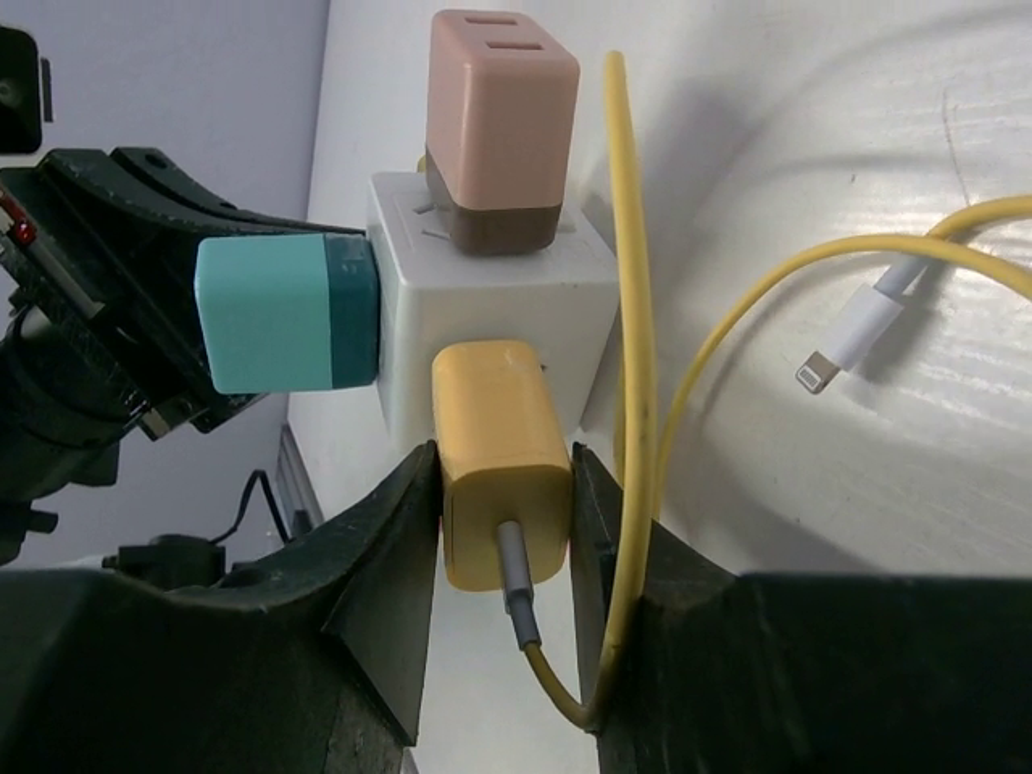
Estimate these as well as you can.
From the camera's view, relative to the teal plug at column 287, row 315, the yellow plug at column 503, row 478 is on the right.
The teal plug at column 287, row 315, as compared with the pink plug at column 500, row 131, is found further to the left in the image.
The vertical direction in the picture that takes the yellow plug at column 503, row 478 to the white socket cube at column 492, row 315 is up.
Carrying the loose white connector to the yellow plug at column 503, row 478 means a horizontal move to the left in the frame.
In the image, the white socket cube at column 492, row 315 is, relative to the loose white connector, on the left.
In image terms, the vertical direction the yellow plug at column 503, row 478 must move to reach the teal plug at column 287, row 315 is up.
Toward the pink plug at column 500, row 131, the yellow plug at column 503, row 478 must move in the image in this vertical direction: up.
